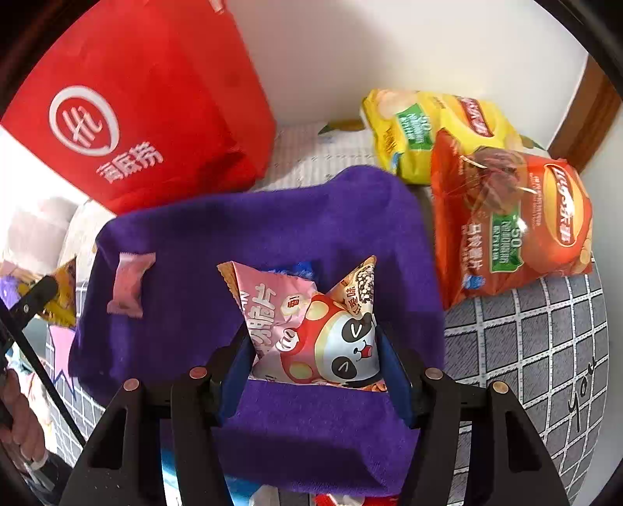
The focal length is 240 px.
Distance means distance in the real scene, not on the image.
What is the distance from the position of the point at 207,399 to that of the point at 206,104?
16.3 centimetres

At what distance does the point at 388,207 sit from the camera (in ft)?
0.490

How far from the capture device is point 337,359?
94 mm

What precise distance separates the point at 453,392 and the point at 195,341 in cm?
18.5

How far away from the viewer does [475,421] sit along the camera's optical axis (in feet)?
0.188

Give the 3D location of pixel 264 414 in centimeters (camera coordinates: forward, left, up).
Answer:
(14.7, 3.8, -10.9)

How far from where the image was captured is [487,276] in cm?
13.0

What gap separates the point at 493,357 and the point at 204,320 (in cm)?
23.0

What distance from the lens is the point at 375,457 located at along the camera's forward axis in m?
0.112

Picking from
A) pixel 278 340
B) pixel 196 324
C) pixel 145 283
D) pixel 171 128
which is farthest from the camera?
pixel 145 283

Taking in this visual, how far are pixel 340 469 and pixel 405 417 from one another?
0.359ft

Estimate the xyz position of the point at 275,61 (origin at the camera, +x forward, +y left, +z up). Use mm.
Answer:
(179, 42, 211)

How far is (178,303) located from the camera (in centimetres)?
18.8

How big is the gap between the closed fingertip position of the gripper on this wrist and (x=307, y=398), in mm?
58

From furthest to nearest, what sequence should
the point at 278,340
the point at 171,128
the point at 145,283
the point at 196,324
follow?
the point at 145,283
the point at 196,324
the point at 171,128
the point at 278,340

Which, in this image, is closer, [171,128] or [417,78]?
[171,128]

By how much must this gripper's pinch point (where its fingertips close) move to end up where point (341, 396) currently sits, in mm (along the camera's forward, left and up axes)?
(14, -15, -51)

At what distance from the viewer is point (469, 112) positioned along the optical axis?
15.1 cm

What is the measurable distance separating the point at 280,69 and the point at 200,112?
0.129 m

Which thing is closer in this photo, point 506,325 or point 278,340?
point 278,340

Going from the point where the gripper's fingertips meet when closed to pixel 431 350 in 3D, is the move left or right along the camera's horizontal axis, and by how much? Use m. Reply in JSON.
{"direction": "right", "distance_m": 0.061}

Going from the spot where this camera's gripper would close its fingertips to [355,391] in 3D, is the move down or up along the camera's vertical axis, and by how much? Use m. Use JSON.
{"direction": "down", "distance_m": 0.048}

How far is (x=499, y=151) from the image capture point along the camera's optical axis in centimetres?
11.9

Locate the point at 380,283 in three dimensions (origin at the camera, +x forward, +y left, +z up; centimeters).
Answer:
(14.7, -4.0, -1.2)

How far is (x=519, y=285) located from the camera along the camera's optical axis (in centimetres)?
13.6

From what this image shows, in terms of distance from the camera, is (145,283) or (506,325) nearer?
(506,325)

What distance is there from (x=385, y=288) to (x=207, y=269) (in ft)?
0.475
